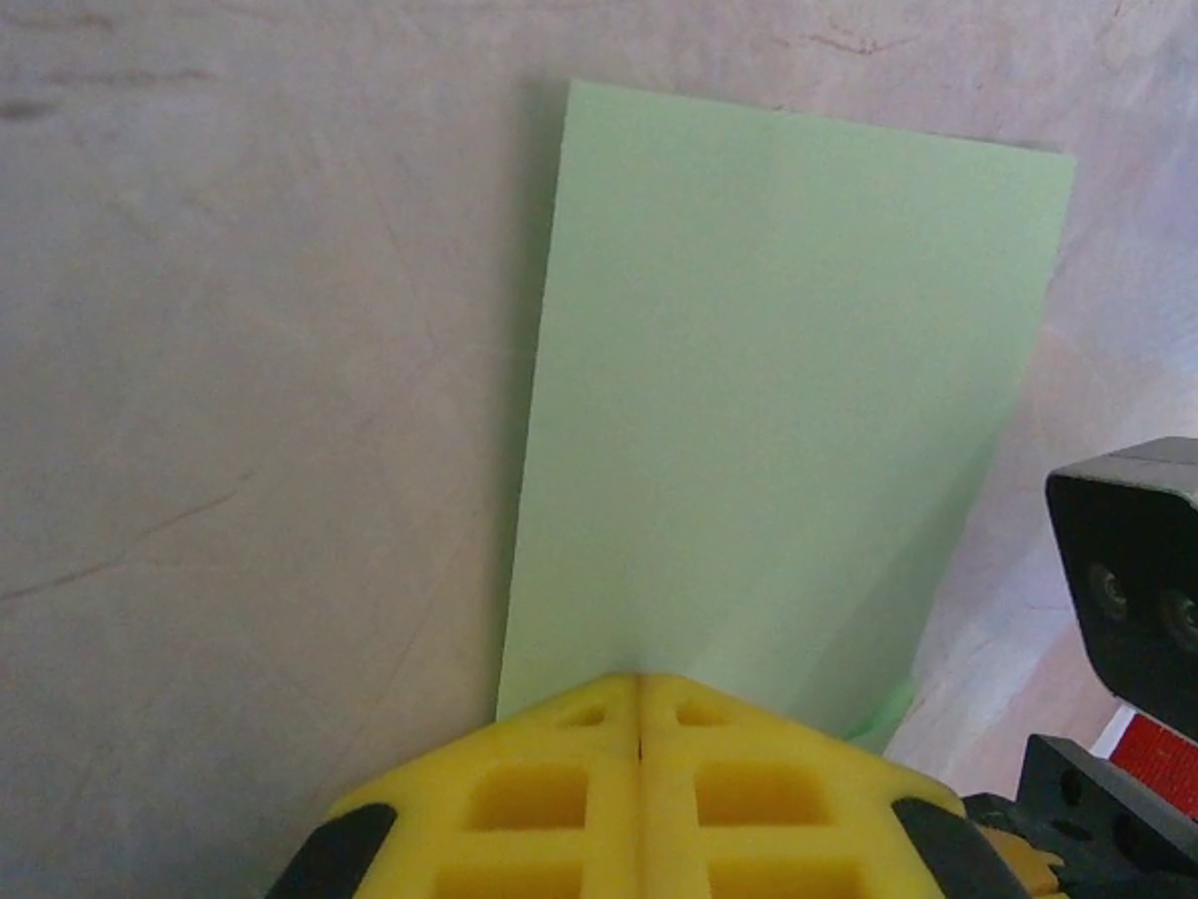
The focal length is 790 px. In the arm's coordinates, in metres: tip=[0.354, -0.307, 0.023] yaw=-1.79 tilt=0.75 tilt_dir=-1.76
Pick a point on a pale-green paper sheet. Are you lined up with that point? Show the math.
Pale-green paper sheet: pixel (792, 300)
Going straight down, the gripper lands at: (627, 709)
Offset right in the picture ≈ 0.023 m
Offset up in the picture ≈ 0.046 m
Picture right, in the arm's axes = (cos(yaw), sin(yaw)) = (cos(-1.79), sin(-1.79)) = (-0.217, -0.976)
Picture up, in the arm's axes = (-sin(yaw), cos(yaw)) = (0.976, -0.217)
Move = offset right * picture right + offset up * picture up = 0.023 * (-0.217, -0.976) + 0.046 * (0.976, -0.217) = (0.040, -0.032) m
New position = tip + move = (0.354, -0.307) + (0.040, -0.032) = (0.394, -0.339) m
Length of the move = sqrt(0.040^2 + (-0.032)^2) = 0.051 m
Lined up (within 0.02 m)? 0.051 >= 0.02, so no
